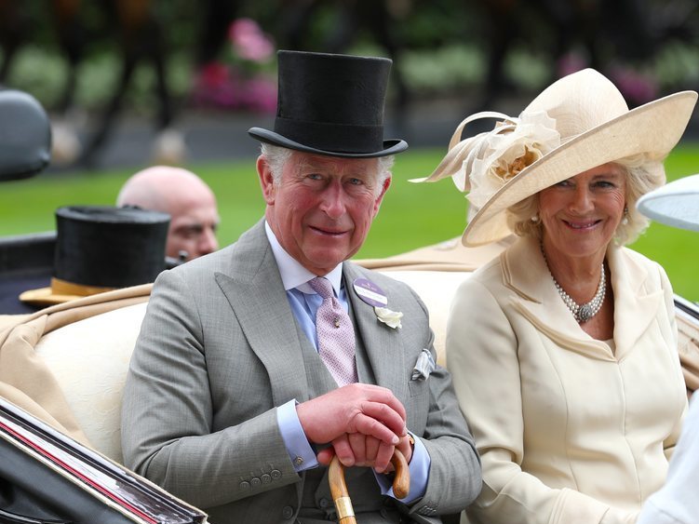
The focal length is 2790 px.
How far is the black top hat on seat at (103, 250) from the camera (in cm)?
648.8
